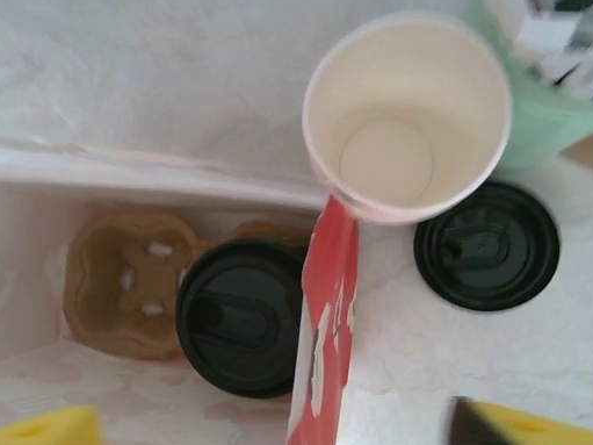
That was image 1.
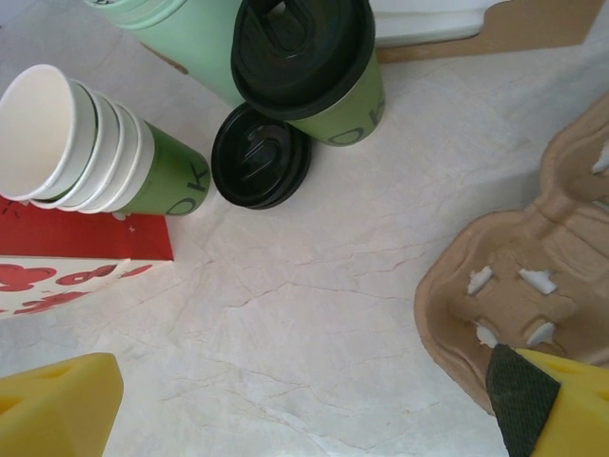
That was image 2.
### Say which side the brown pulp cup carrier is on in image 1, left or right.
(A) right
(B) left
B

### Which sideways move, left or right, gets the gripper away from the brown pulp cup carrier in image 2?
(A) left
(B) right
A

